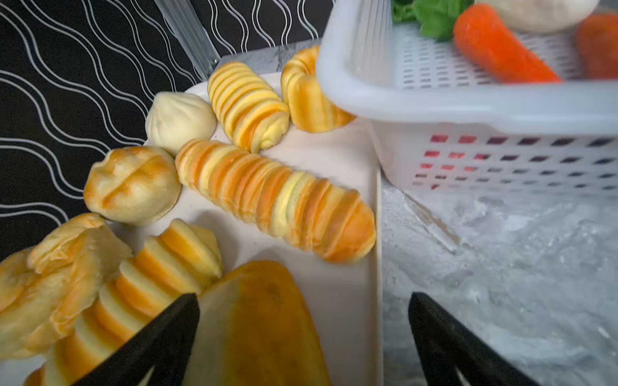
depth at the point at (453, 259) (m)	0.139
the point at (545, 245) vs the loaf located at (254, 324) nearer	loaf located at (254, 324)
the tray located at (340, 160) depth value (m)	0.190
